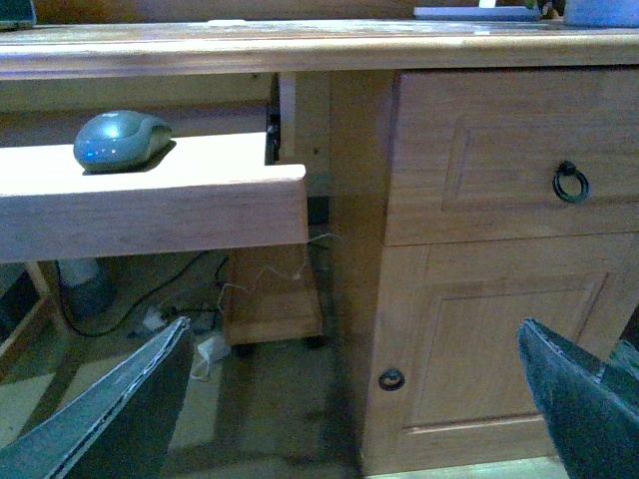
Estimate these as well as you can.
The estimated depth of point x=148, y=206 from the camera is 9.3 in.
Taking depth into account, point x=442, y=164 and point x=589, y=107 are 6.1 in apart.
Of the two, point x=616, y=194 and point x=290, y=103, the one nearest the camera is point x=290, y=103.
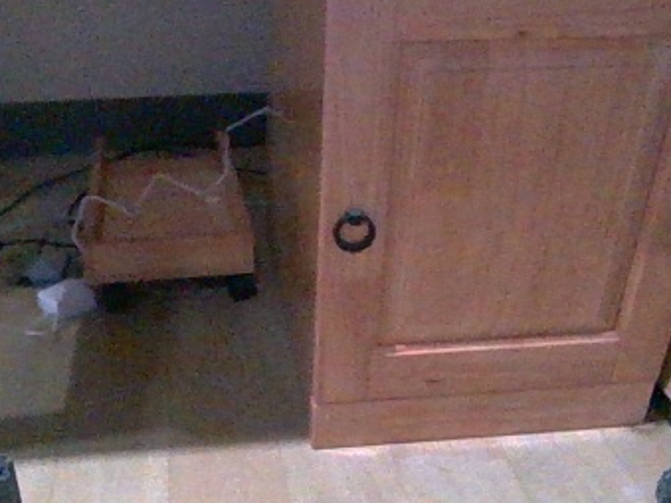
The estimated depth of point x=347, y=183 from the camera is 30.1 in.
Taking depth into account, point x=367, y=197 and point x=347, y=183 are 0.9 in apart.
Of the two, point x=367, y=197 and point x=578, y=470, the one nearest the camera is point x=367, y=197.
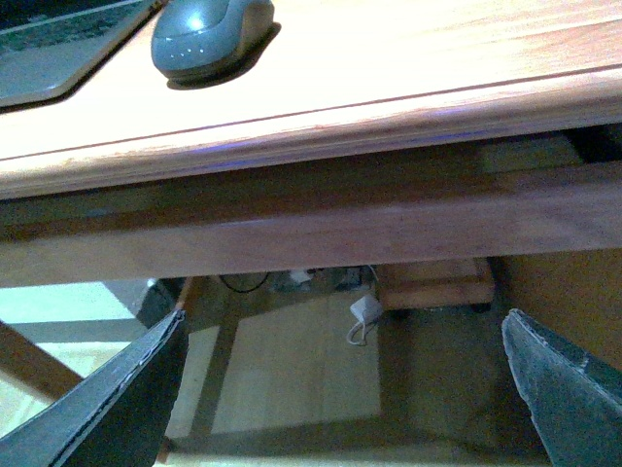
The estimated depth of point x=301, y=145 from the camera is 6.5 in.
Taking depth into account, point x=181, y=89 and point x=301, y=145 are 3.8 in apart.
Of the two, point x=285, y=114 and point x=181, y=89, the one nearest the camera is point x=285, y=114.
